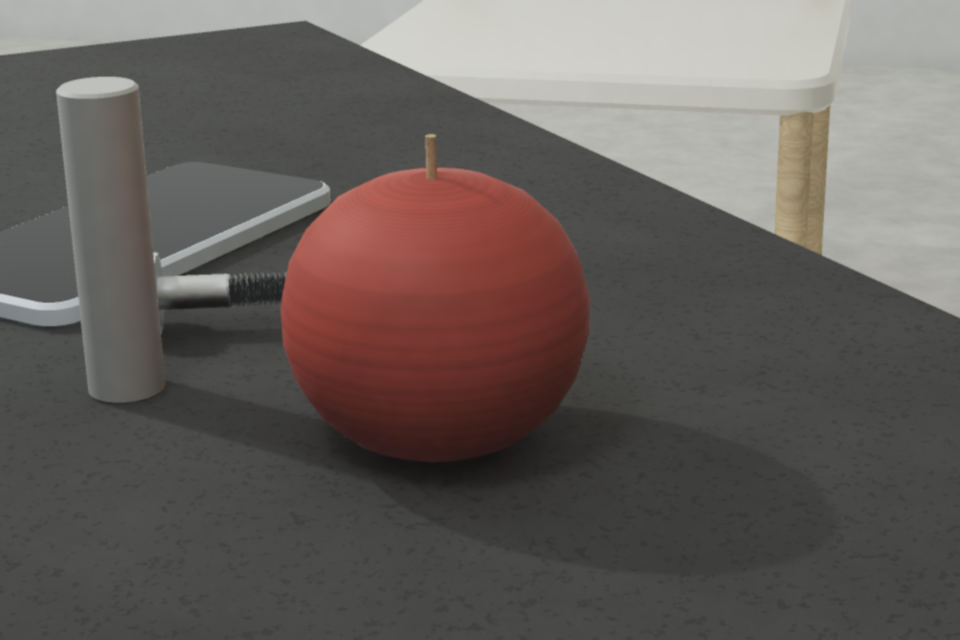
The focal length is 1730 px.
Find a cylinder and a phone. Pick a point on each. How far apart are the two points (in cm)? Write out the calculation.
Cylinder: pixel (112, 238), depth: about 44.0 cm
Phone: pixel (182, 227), depth: about 57.2 cm
Gap across the image: about 1.1 cm
Depth gap = 57.2 - 44.0 = 13.2 cm
Total distance = sqrt(gap across the image^2 + depth gap^2) = sqrt(1.1^2 + 13.2^2) = 13.2 cm
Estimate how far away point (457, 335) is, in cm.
38.3
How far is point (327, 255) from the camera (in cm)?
39.5
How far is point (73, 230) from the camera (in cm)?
44.4
